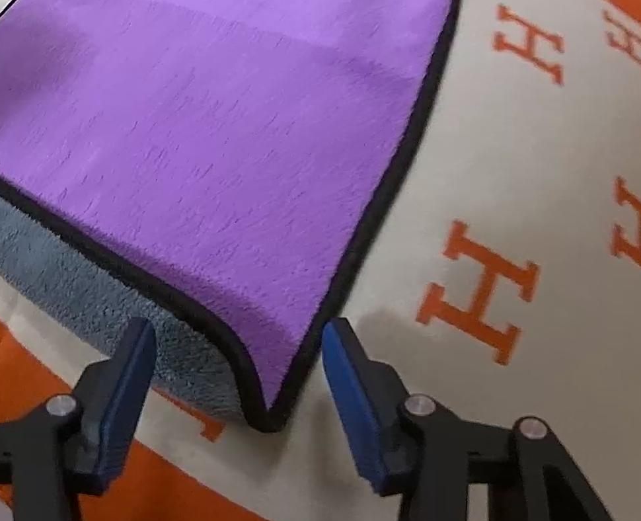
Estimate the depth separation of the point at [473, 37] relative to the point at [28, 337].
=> 4.1 centimeters.
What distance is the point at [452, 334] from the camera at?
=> 15.3 centimeters.
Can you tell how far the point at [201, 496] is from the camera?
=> 13.6 centimeters.
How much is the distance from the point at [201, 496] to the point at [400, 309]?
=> 10.6 centimeters.
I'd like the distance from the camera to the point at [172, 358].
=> 12.7 centimeters.
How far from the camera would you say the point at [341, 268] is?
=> 15.3 centimeters.
